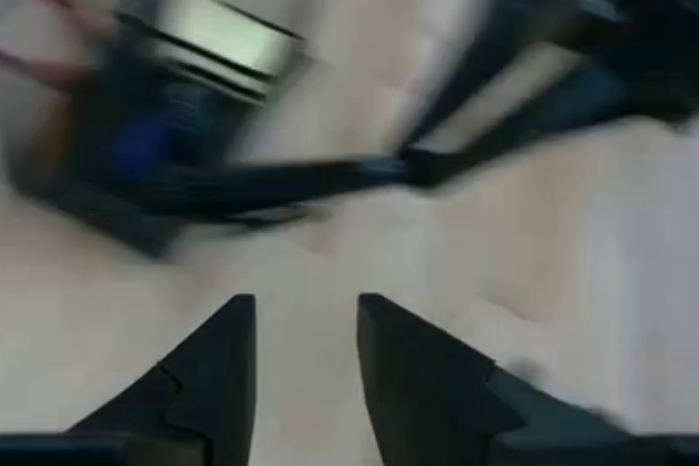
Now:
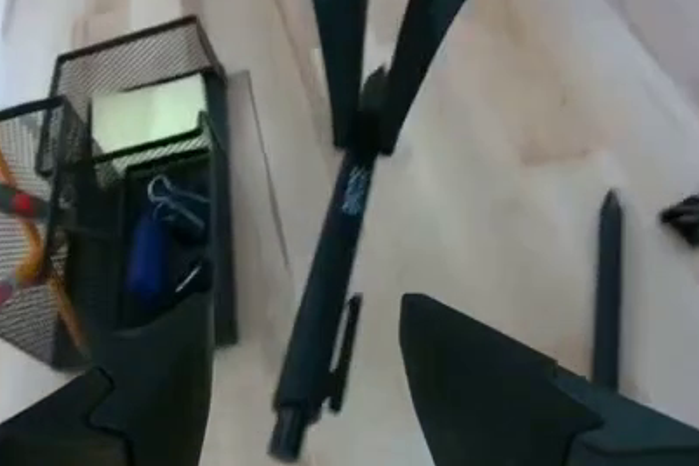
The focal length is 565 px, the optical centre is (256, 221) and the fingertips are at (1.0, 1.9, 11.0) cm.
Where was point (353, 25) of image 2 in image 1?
[469, 89]
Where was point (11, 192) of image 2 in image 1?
[82, 4]
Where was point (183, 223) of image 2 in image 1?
[191, 140]
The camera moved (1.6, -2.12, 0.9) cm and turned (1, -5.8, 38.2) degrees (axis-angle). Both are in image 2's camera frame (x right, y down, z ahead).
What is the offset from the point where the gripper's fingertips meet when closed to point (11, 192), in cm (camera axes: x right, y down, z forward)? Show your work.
Same point in image 1: (82, 4)
Lens distortion: small
With the camera's turn undone = (82, 4) rotated by (-1, 5.8, -38.2) degrees = (51, 152)
Parallax in x = 51 - 11 = 40 px
Pixels from centre = 51 - 256 = -205 px
Depth = (focal length * move right - pixels from centre * move ahead) / parallax = (565 * 1.6 - (-205) * 0.9) / 40 = (904 - (-184.5)) / 40 = 1088.5 / 40 = 27.2 cm
Right of the camera = (x - centre x) * depth / focal length = (11 - 256) * 27.2 / 565 = -11.8 cm
Down from the camera = (y - centre y) * depth / focal length = (192 - 221) * 27.2 / 565 = -1.4 cm
Offset = (right, down, depth) - fingertips = (-11.8, -1.4, 27.2) - (1.0, 1.9, 11.0) = (-12.8, -3.3, 16.2) cm
Between the fingers? no
